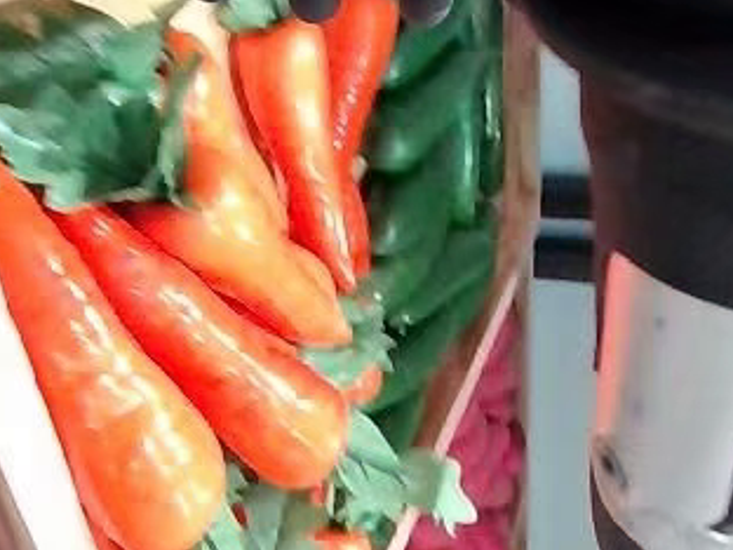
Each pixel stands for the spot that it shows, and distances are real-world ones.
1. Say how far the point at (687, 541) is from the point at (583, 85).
Around 7.3 cm.
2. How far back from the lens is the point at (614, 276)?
Its depth is about 8.7 cm.
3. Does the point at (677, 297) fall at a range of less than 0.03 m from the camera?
No.
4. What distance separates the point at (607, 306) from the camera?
Depth: 9.3 cm.
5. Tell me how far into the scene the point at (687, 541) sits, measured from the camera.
Its depth is about 10.7 cm.
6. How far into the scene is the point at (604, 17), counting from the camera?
The point at (604, 17) sits about 5.7 cm away.
